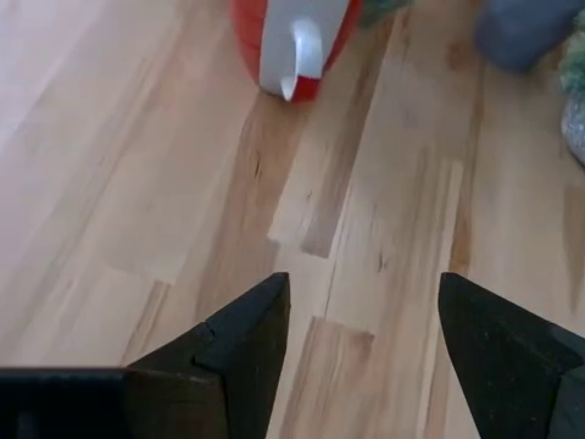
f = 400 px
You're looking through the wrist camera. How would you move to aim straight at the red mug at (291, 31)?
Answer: Left by 0.035 meters, up by 0.082 meters
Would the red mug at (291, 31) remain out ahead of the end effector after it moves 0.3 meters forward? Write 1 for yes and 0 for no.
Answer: 0
